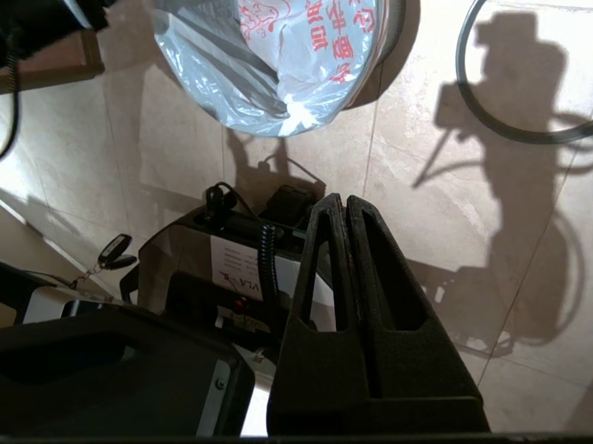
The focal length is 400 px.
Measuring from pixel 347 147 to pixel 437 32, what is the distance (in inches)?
9.01

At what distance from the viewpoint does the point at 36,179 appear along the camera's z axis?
117.5 cm

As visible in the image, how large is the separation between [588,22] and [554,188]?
22.9 cm

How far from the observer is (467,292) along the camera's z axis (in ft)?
2.40

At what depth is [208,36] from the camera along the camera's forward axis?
0.47 m

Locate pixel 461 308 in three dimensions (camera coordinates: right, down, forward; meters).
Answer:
(0.317, 0.165, 0.750)

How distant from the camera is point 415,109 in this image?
2.077ft

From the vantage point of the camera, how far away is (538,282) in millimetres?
663

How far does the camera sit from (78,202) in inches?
44.62

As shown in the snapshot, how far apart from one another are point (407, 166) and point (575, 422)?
0.60 meters

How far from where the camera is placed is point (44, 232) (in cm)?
127.9

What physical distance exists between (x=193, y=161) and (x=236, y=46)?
0.44 metres

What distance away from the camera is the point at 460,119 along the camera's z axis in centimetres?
60.9

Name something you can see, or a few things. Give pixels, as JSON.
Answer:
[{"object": "new bag", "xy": [280, 61]}]

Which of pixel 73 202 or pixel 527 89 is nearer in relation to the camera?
pixel 527 89

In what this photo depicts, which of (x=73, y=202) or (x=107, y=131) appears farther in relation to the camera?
(x=73, y=202)

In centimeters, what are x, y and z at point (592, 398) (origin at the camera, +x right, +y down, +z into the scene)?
(54.8, 32.7, 70.7)
